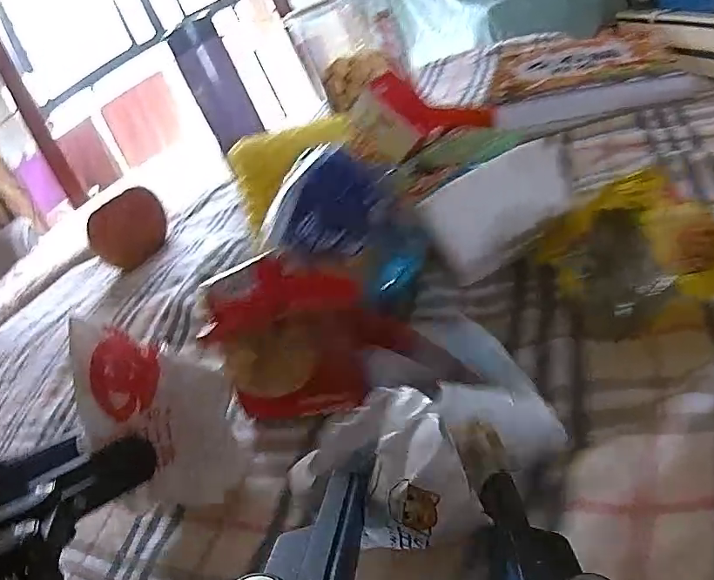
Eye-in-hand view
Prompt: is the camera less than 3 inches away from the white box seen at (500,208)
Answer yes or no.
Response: No

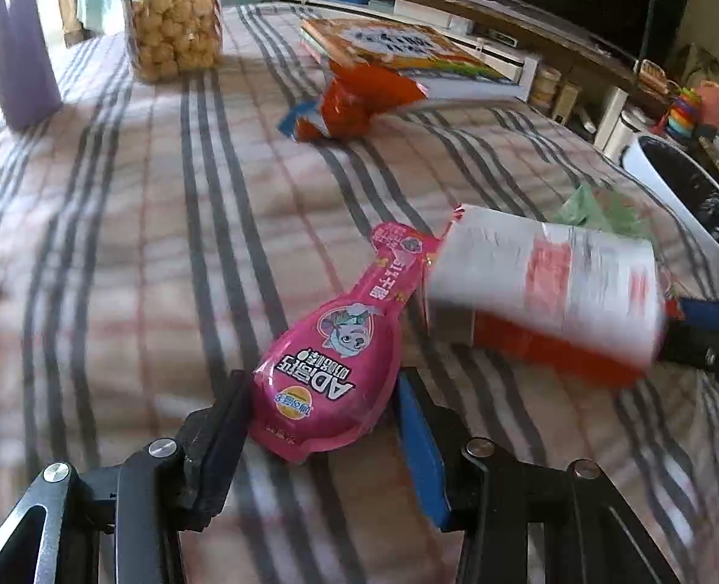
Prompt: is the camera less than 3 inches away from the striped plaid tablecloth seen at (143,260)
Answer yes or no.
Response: No

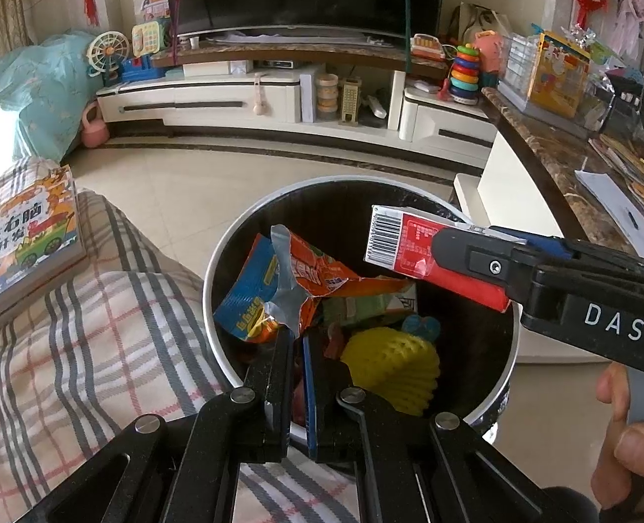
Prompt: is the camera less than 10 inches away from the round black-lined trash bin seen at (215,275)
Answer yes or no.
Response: Yes

